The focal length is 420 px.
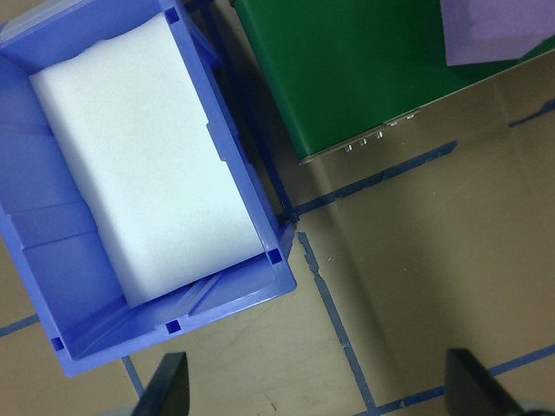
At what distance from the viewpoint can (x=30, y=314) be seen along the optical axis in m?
0.492

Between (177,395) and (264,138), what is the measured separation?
341 millimetres

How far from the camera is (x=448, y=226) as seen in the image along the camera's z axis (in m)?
0.433

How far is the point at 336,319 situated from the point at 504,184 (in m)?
0.223

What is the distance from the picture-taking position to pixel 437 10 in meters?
0.345

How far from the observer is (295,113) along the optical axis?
368mm

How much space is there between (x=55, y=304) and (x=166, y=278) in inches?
4.33

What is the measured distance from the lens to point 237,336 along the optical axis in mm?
470

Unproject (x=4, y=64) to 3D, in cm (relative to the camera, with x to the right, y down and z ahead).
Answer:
(-25.8, -13.6, 39.9)

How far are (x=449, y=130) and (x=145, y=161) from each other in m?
0.308

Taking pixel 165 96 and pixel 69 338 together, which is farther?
pixel 165 96

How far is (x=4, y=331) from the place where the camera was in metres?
0.497

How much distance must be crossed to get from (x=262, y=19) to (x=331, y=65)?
71mm

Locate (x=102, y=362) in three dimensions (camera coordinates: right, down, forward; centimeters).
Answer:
(-14.0, 12.4, 33.8)

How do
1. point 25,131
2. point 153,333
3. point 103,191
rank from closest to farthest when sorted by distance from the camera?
point 153,333
point 25,131
point 103,191

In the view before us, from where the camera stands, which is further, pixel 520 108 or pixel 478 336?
pixel 478 336

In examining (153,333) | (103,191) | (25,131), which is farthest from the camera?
(103,191)

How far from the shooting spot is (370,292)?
449 mm

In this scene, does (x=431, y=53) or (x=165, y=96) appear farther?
(x=165, y=96)

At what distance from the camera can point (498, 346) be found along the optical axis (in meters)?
0.441

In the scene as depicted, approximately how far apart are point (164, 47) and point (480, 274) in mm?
393

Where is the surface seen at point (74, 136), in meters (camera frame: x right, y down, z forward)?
(-0.205, -0.073, 0.427)

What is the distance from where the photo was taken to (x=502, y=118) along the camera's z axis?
416 mm
